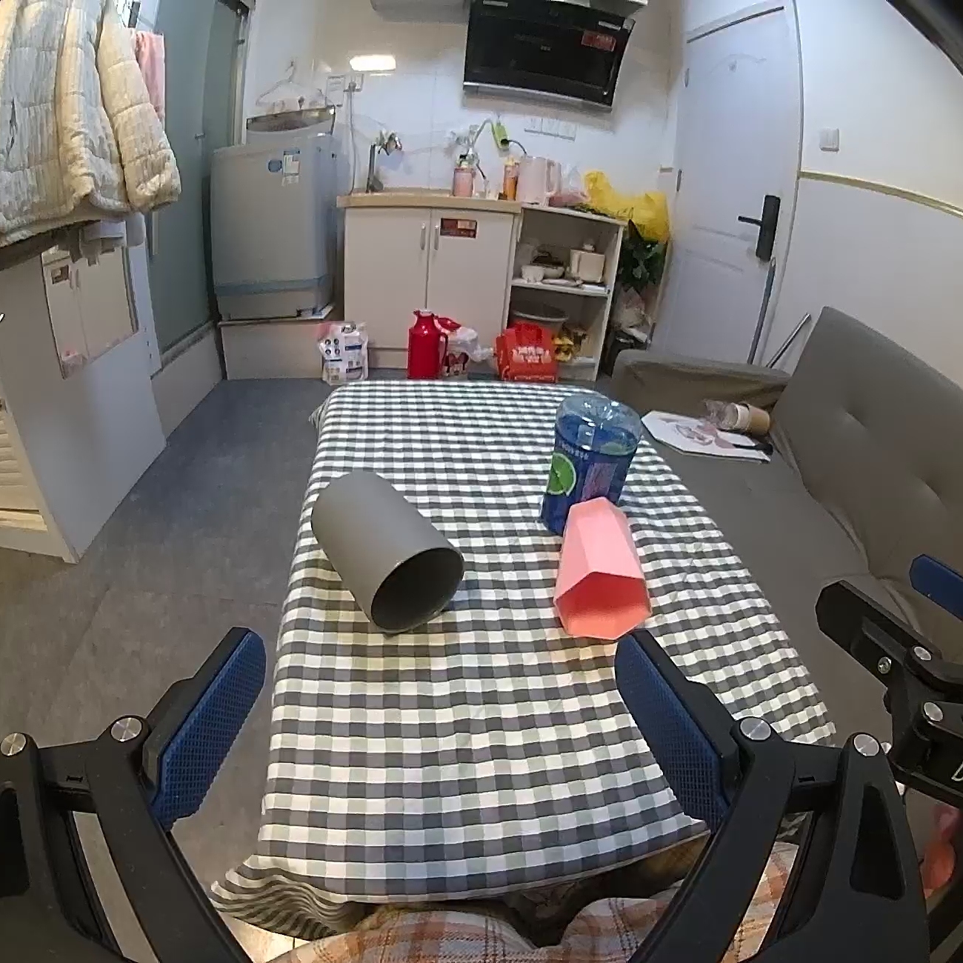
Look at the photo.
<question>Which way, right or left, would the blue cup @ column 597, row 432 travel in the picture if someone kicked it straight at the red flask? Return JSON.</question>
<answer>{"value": "left"}</answer>
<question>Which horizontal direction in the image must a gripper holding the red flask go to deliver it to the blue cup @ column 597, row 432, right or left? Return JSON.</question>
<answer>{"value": "right"}</answer>
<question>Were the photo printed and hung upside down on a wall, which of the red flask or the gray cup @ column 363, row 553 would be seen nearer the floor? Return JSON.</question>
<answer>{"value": "the red flask"}</answer>
